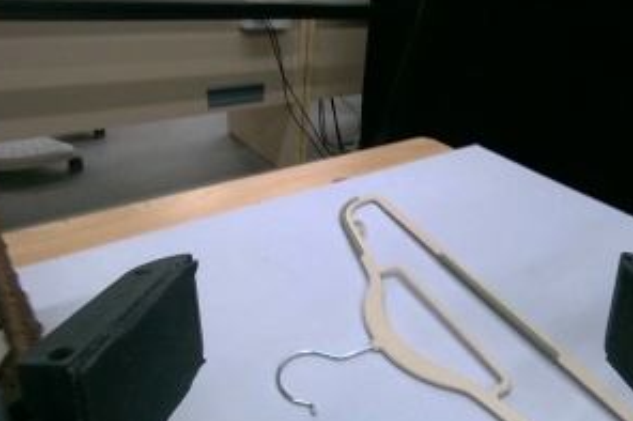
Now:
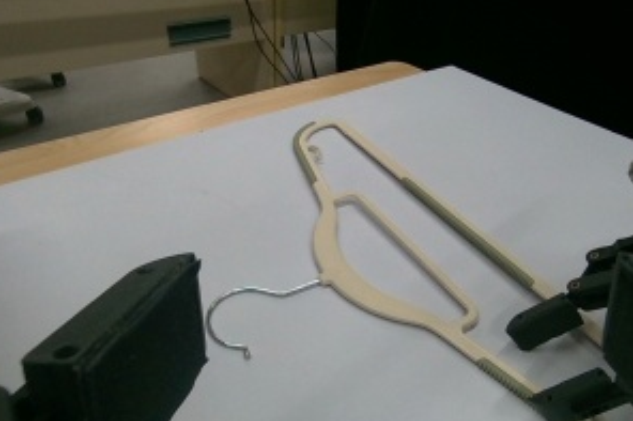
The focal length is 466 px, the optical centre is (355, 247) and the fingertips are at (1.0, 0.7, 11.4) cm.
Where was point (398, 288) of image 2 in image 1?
[440, 357]
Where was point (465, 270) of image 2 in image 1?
[497, 342]
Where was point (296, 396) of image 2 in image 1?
out of view
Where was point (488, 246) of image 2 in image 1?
[517, 321]
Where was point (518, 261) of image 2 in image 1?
[544, 335]
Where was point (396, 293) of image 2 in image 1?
[439, 361]
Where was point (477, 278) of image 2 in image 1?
[510, 351]
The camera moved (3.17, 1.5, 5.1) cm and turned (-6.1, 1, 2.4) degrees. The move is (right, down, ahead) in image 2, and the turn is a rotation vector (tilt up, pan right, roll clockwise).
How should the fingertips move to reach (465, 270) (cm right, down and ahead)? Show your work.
Same point in image 1: (497, 342)
Lens distortion: small
Corrected for the turn = (497, 342) rotated by (6.1, -1, -2.4) degrees = (489, 285)
Parallax in x = 489 − 465 = 24 px
Pixels from centre = 489 − 355 = 134 px
Depth = (focal length × move right − pixels from centre × move ahead) ÷ parallax = (466 × 3.17 − 134 × 5.1) ÷ 24 = (1477.22 − 683.4) ÷ 24 = 793.82 ÷ 24 = 33.1 cm
Right of the camera = (x − centre x) × depth ÷ focal length = (465 − 355) × 33.1 ÷ 466 = 7.8 cm
Down from the camera = (y − centre y) × depth ÷ focal length = (270 − 247) × 33.1 ÷ 466 = 1.6 cm
From the fingertips = (right, down, depth) − fingertips = (7.8, 1.6, 33.1) − (1.0, 0.7, 11.4) = (6.8, 0.9, 21.7) cm
Between the fingers? no
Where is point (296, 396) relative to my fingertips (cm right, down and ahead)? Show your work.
Same point in image 1: out of view, so can't triangulate
Depth ≈ 24.3 cm
Right of the camera = (x − centre x) × depth ÷ focal length = (296 − 355) × 24.3 ÷ 466 = -3.1 cm
Down from the camera = (y − centre y) × depth ÷ focal length = (396 − 247) × 24.3 ÷ 466 = 7.8 cm
From the fingertips = (right, down, depth) − fingertips = (-3.1, 7.8, 24.3) − (1.0, 0.7, 11.4) = (-4.1, 7.1, 12.9) cm
Between the fingers? no
